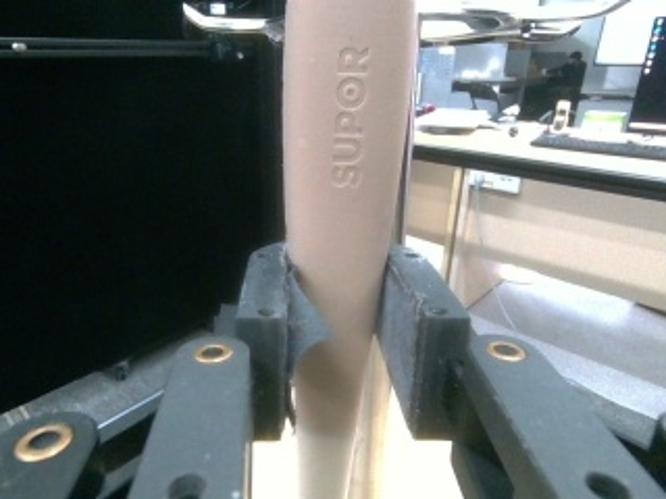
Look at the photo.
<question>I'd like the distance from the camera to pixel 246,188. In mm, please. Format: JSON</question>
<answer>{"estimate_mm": 1597}</answer>
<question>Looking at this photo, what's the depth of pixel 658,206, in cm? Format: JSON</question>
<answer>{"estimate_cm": 131}</answer>
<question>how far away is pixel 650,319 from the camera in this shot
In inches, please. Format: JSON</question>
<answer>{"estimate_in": 77}</answer>
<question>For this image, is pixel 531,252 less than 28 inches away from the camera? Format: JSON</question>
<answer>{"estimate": false}</answer>
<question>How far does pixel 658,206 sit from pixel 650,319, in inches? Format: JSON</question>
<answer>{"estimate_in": 34}</answer>
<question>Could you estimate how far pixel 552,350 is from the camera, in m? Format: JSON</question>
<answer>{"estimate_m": 1.72}</answer>
